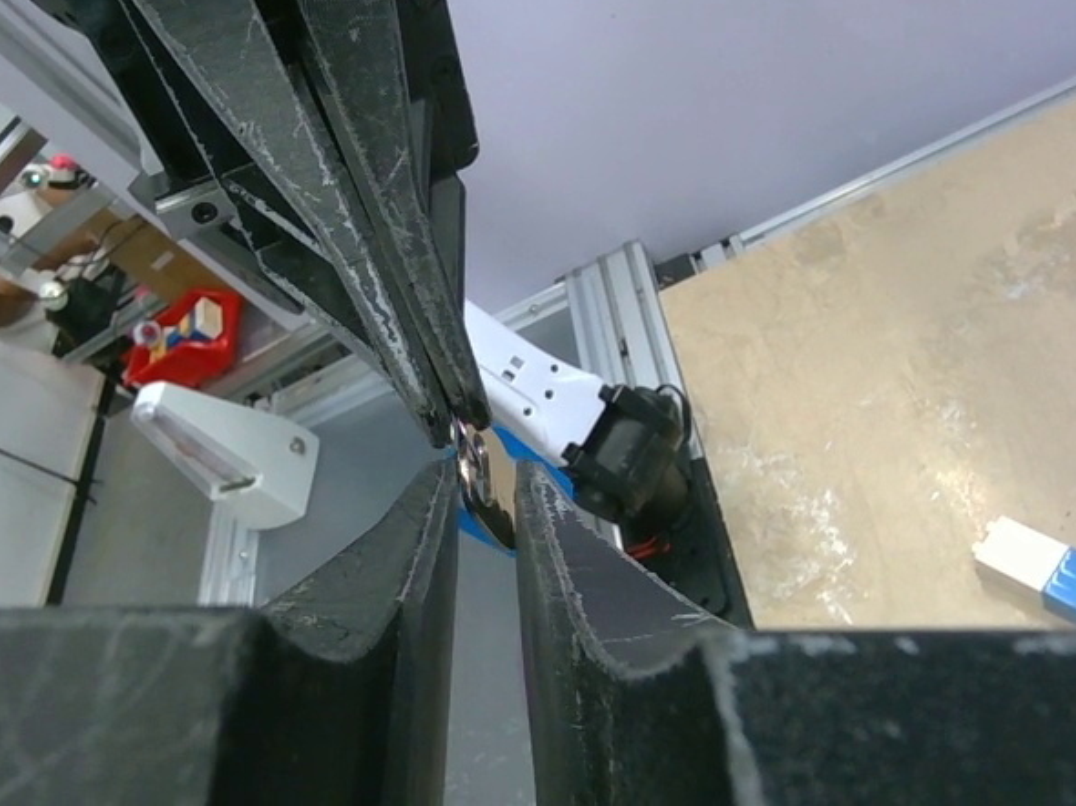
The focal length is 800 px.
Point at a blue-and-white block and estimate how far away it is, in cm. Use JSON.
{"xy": [1049, 569], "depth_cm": 45.2}
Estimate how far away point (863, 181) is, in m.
0.735
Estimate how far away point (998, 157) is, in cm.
64.9
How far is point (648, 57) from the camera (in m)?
0.668
